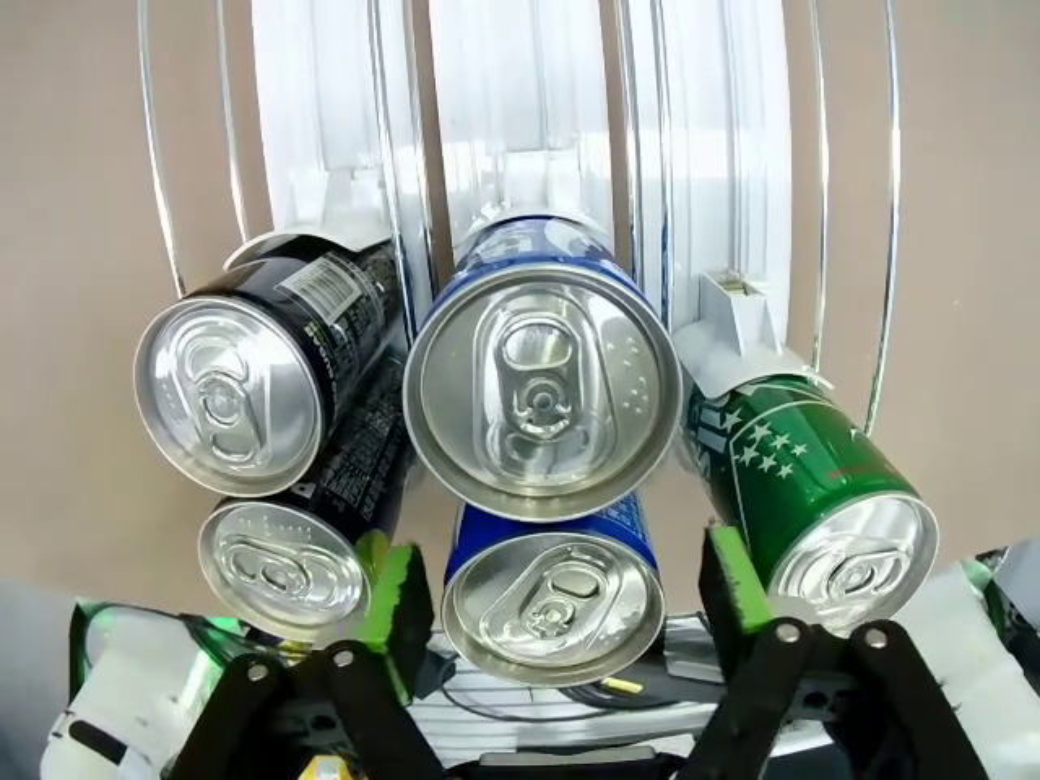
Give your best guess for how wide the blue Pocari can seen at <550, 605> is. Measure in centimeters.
4.9
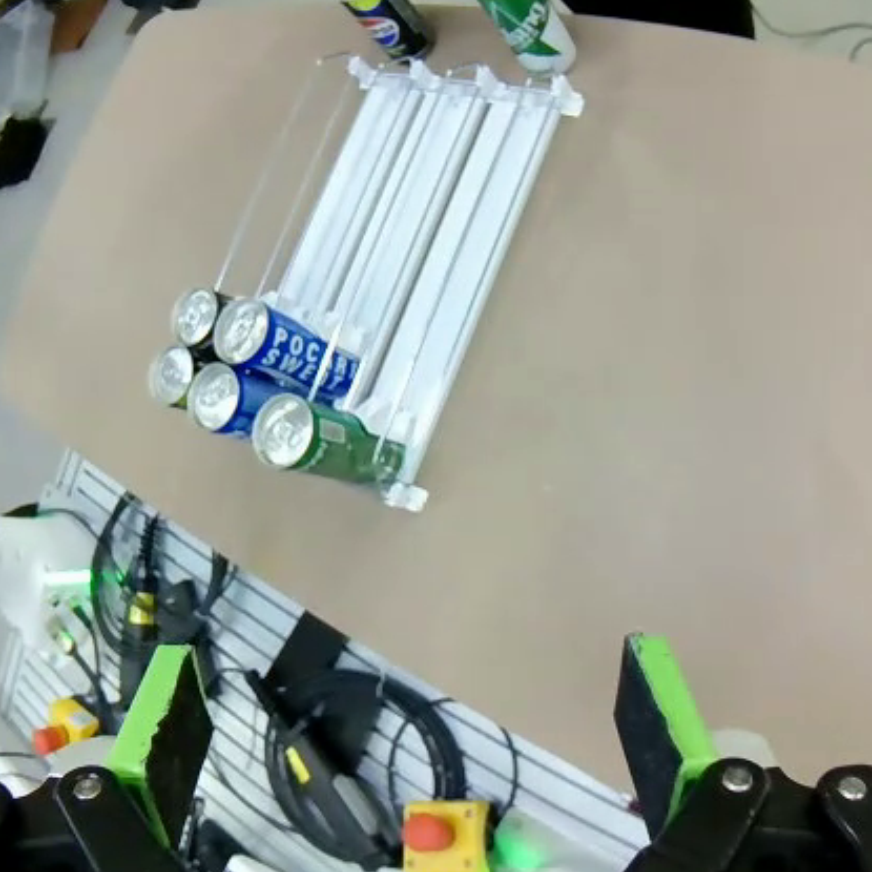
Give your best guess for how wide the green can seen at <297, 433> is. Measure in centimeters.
4.6
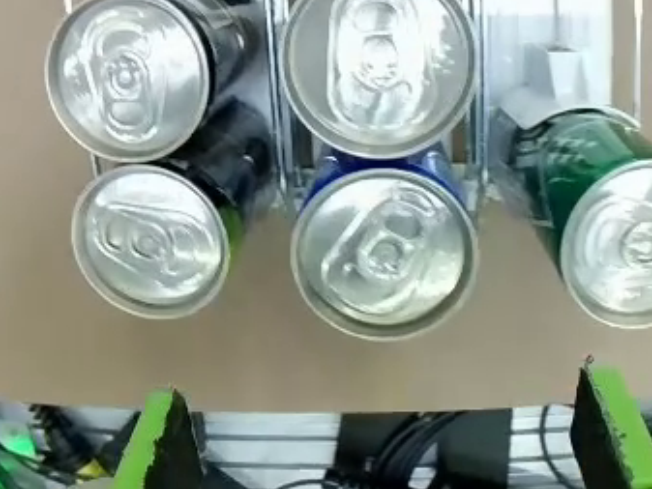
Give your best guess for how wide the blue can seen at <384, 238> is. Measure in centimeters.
5.1
